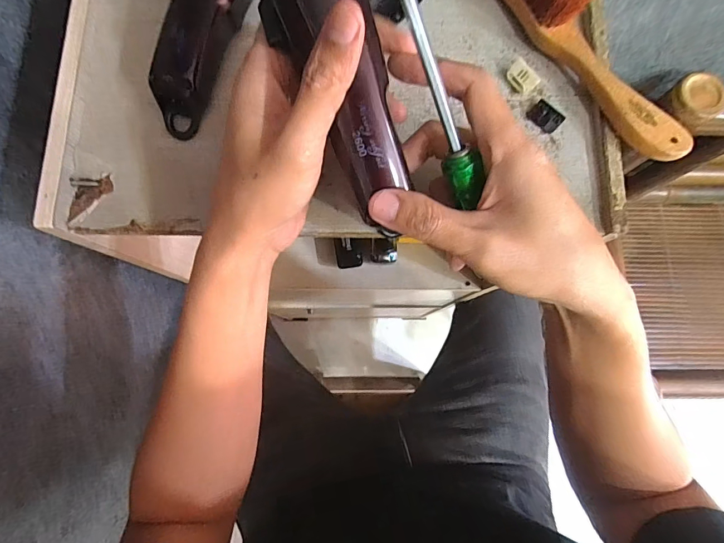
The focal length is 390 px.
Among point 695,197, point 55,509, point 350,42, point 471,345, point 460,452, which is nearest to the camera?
point 350,42

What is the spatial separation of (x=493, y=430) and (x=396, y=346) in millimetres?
625

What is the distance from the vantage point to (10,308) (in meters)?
0.35

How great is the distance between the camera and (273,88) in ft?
0.66

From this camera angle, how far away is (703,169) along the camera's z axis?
0.85 m

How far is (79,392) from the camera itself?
438 mm

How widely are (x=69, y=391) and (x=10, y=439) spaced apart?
0.246ft

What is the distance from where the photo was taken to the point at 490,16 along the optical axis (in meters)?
0.30

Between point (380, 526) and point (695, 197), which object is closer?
point (380, 526)

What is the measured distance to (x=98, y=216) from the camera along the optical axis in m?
0.28

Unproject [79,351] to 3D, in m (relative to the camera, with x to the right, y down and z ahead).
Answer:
(-0.319, 0.091, 0.440)

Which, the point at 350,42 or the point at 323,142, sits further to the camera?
the point at 323,142

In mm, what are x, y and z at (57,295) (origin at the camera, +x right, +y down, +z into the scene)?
(-320, 25, 409)

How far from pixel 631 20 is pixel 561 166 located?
15.31 inches

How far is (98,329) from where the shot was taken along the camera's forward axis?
47.2 cm

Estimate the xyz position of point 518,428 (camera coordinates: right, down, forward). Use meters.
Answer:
(0.215, 0.216, 0.536)

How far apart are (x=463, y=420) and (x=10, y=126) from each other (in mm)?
594

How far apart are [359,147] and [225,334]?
14.6 cm

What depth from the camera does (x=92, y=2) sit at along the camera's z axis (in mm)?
295

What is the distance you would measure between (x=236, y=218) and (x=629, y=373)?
260 millimetres

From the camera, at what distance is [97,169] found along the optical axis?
0.920 feet

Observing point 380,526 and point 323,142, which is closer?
point 323,142

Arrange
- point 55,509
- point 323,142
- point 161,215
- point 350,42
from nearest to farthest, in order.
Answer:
1. point 350,42
2. point 323,142
3. point 161,215
4. point 55,509
